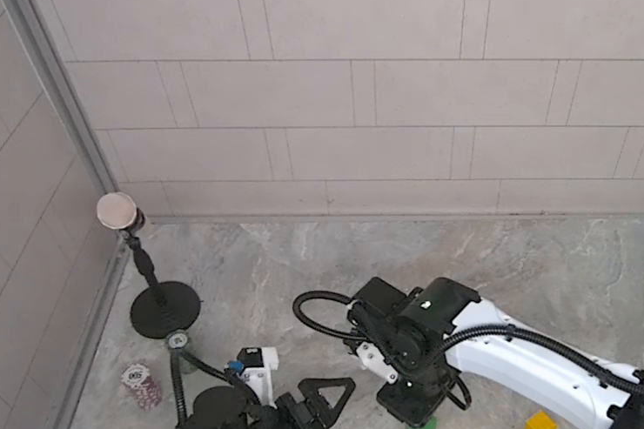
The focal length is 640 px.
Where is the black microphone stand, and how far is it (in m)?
(169, 310), 1.060 m
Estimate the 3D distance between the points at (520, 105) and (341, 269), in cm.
41.5
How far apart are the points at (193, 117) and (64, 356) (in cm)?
44.7
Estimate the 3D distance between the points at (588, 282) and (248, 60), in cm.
67.4
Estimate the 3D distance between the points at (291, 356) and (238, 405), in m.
0.329
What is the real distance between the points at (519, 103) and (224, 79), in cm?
48.2
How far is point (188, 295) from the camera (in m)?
1.094
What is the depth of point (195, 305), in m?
1.074
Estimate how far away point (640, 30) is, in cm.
96.8
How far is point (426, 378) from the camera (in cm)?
71.4
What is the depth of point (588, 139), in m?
1.121
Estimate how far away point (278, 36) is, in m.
0.973
